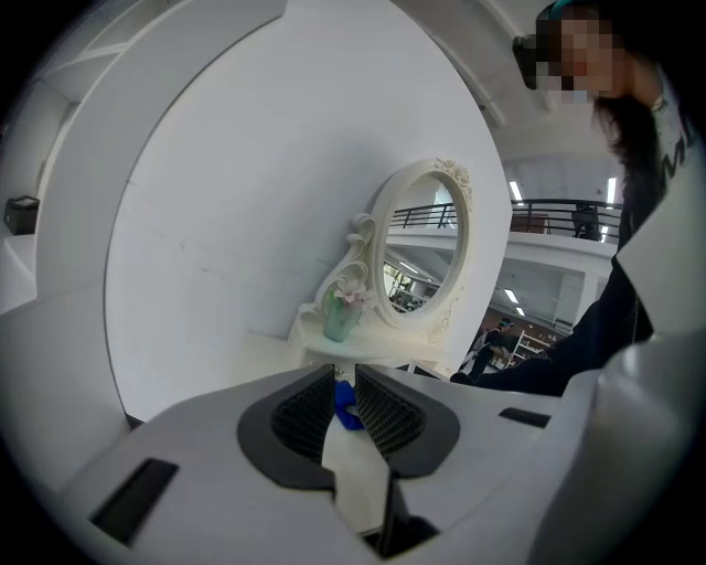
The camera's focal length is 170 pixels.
From the lens, the cloth at 341,406 is about 27cm away.
Of pixel 436,342 and pixel 322,356, the one sitting further away is pixel 436,342.
Looking through the camera, pixel 310,233 is about 43cm away.
When pixel 276,173 and pixel 421,195 are compared by camera distance, the farther is pixel 421,195.
From the viewpoint of this photo, pixel 227,347 is 40cm away.
Pixel 346,131 is at a depth of 39cm.
The distance from pixel 310,233 to the cloth at 341,406 is 41cm.
The actual distance between pixel 322,356 and pixel 436,342 is close to 63cm.
